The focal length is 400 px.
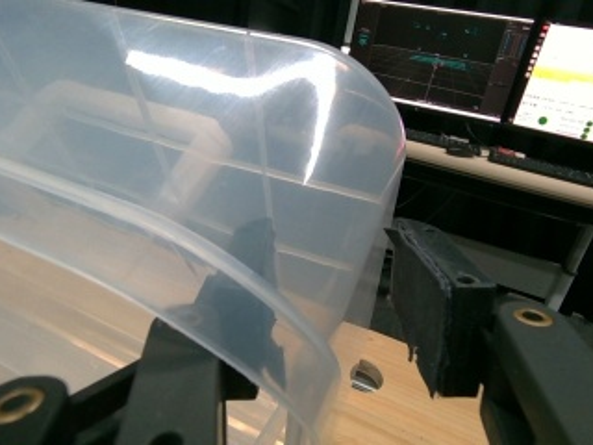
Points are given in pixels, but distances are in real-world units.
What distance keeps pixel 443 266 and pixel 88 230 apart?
0.071 metres

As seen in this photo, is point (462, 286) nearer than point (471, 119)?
Yes

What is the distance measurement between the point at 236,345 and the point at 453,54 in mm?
1612

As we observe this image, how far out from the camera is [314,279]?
9.9 centimetres

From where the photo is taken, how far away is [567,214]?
1008 mm

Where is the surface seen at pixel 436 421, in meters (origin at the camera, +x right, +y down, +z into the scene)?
(0.135, 0.193, 0.386)

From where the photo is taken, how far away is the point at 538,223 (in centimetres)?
184.6

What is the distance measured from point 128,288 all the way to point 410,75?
1619 millimetres

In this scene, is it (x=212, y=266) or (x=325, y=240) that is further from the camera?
(x=325, y=240)

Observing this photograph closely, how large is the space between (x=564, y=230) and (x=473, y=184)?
1.045 meters

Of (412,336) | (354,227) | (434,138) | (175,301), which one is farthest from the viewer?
(434,138)

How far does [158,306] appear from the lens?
0.226ft

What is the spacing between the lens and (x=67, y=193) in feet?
0.252

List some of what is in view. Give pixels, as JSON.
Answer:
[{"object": "lid", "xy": [138, 186]}]

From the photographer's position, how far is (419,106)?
1.533 metres

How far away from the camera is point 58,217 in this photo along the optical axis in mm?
75

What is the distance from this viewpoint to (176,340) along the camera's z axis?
7.1cm

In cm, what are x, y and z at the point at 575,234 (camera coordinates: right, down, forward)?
(104.0, 4.5, 148.3)
